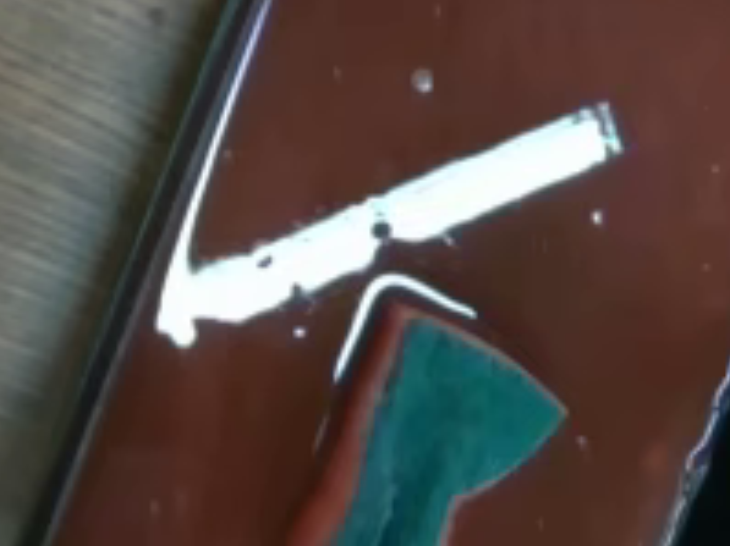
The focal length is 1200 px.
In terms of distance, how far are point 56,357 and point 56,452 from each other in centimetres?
2.4

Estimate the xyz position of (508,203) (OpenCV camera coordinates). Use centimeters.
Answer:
(4.1, -1.9, 33.5)

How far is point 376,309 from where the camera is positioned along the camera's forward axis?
0.327 metres

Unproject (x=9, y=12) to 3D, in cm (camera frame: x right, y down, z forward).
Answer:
(-8.4, -6.2, 31.0)

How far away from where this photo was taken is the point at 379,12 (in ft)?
1.069

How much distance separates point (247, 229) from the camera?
1.050 feet

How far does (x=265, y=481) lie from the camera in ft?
1.054

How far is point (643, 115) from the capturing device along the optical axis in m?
0.342

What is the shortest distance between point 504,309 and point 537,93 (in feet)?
0.200

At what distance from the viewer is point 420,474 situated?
325 mm

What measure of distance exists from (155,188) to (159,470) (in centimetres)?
7.2

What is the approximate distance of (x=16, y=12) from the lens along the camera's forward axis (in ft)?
1.018

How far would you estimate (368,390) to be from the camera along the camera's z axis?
0.322 m

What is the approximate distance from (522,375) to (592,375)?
0.026 metres

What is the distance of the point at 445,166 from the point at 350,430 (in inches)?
3.01

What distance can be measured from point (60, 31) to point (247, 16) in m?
0.046

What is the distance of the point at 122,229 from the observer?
317 millimetres

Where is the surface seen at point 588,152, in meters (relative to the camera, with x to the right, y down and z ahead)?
(0.064, -0.034, 0.339)
